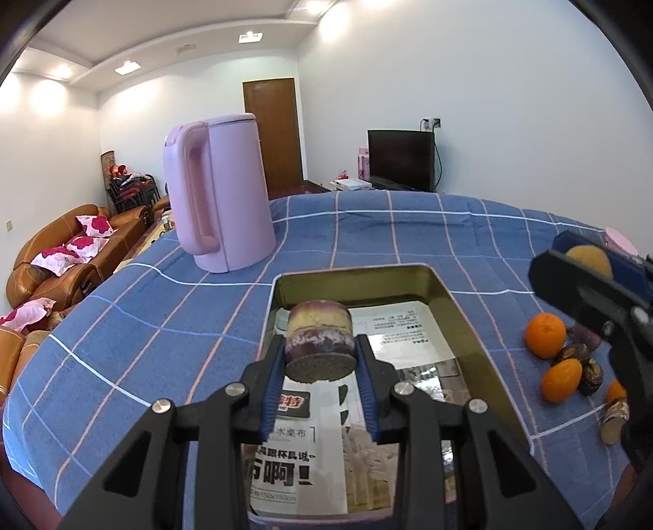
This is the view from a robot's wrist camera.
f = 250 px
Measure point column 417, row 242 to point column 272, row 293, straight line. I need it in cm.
24.9 centimeters
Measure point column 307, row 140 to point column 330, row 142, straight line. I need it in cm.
94.1 centimeters
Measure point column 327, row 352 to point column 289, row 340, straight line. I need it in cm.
1.8 centimeters
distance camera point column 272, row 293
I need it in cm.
20.3 centimeters
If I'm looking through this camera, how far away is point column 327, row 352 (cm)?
9.7 centimeters
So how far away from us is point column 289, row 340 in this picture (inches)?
4.1 inches
